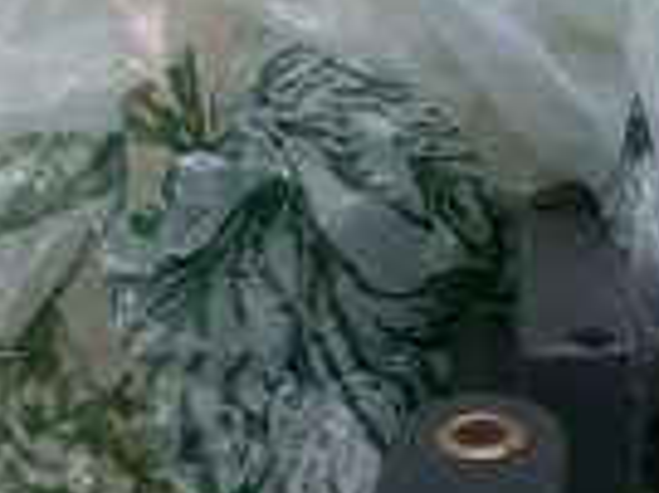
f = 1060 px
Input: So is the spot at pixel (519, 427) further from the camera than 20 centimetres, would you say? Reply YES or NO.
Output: NO.
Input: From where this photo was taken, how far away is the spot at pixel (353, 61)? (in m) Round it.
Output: 0.13 metres.
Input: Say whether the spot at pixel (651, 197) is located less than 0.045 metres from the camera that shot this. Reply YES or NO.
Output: NO.
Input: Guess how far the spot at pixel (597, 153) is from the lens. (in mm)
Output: 112 millimetres.
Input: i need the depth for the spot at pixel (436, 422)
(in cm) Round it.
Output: 8 centimetres.
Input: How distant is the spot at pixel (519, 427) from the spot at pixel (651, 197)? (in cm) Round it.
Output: 4 centimetres.
